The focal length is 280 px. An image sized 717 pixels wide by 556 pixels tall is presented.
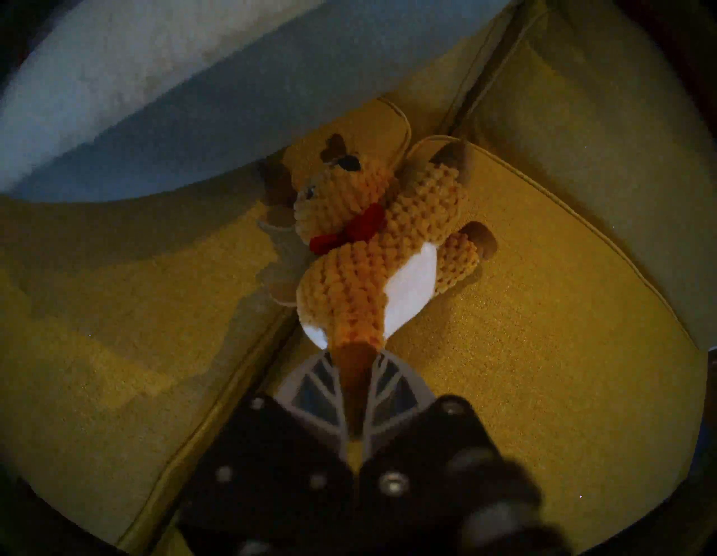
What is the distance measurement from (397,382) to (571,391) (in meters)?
0.192

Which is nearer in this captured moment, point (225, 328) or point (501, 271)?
point (225, 328)

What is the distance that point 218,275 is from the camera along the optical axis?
174mm

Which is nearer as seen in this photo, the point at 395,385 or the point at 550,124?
the point at 395,385

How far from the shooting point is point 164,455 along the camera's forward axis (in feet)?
0.476

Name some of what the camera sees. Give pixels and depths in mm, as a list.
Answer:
- brown knitted animal [368,240]: 135 mm

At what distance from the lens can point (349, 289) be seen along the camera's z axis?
0.116m

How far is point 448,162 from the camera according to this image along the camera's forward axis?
130 millimetres

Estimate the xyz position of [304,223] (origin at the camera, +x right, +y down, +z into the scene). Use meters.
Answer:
(-0.029, -0.031, 0.158)

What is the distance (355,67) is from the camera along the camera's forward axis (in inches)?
3.02

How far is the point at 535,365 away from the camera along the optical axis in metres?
0.185

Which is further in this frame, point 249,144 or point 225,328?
point 225,328

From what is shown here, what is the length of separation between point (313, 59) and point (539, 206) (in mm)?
262

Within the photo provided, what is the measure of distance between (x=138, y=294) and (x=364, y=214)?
146 mm

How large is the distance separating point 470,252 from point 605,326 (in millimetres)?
177

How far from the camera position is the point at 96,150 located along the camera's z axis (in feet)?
0.227

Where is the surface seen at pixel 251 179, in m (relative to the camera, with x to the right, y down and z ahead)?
(-0.074, -0.070, 0.194)

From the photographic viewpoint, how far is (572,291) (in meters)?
0.218
